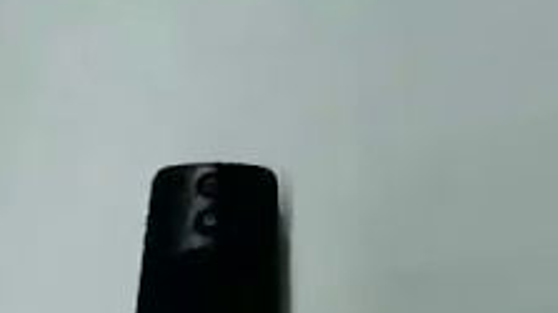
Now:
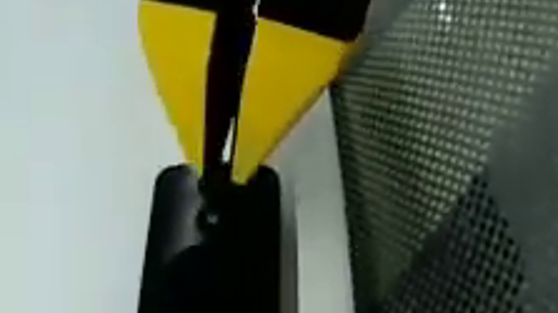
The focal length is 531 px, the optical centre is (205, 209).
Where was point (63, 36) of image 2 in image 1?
out of view
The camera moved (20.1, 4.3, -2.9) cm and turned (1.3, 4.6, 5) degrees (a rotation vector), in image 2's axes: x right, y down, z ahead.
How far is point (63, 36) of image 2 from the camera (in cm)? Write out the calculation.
In image 1: out of view, so can't triangulate
Estimated depth ≈ 21.0 cm
